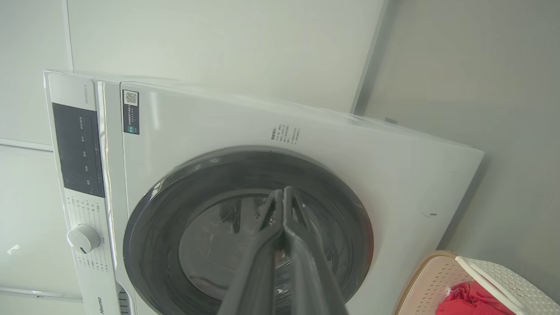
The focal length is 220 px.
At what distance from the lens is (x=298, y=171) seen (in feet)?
1.195

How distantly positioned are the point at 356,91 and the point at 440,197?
605mm

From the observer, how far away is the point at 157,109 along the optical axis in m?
0.341

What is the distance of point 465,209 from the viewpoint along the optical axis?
1.664ft

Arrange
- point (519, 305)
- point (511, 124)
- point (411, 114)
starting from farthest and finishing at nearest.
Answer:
point (411, 114) > point (511, 124) > point (519, 305)

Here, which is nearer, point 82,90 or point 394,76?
point 82,90

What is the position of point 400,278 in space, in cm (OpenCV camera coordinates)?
(33.1, 33.3, 58.1)

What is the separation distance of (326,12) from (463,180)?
0.743m

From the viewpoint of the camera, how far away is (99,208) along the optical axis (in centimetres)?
36.4

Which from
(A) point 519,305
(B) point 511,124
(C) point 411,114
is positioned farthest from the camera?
(C) point 411,114

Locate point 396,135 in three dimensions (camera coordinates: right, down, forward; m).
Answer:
(0.222, -0.041, 0.428)

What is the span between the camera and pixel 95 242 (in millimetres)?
365

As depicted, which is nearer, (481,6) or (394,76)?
(481,6)

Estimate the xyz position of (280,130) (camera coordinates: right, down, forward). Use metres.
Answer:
(0.001, -0.045, 0.377)

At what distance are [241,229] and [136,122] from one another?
11.37 inches

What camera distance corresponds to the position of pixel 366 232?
0.443 meters

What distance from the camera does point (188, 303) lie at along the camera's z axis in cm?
44.6

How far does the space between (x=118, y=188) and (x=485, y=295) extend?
27.41 inches

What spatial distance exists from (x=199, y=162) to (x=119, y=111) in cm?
13.5

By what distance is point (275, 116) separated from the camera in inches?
14.57

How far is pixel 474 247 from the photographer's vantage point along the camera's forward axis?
47.8cm

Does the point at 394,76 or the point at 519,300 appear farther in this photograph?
the point at 394,76

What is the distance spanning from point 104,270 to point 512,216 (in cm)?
78.3
